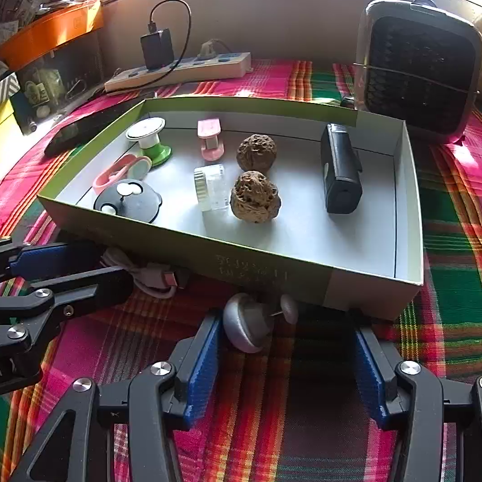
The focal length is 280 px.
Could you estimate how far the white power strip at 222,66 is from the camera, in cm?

about 33.9 centimeters

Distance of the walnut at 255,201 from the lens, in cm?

about 14.6 centimeters

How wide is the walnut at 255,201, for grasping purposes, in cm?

about 2.8 centimeters

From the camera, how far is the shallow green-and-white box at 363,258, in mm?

about 148 millimeters

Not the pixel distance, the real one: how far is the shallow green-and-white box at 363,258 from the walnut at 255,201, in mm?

about 66 millimeters

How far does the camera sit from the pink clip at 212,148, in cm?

about 20.1 centimeters

